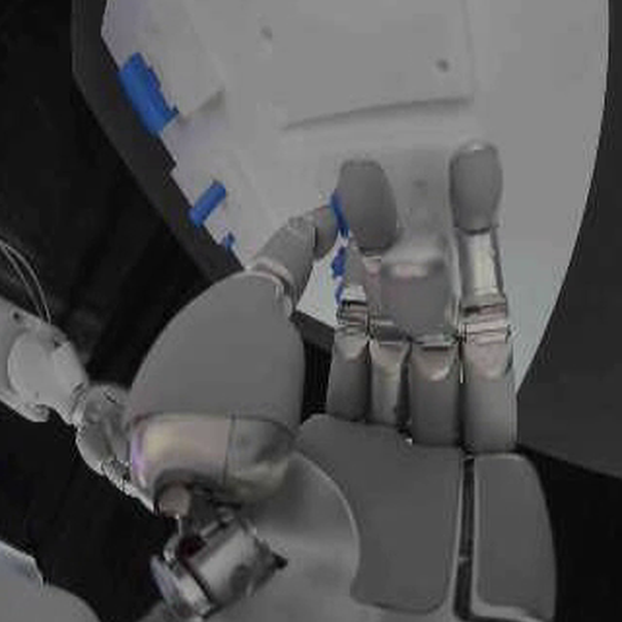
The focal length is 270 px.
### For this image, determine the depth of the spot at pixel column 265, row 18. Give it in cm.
9.0 centimeters

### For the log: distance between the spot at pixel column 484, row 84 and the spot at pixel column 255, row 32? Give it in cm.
10.8 centimeters

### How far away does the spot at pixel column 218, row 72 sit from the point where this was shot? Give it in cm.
13.6 centimeters

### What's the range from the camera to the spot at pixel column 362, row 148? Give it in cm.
11.4 centimeters

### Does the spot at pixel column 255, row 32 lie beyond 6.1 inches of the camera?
no

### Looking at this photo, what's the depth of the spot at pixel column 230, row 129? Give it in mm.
174 millimeters

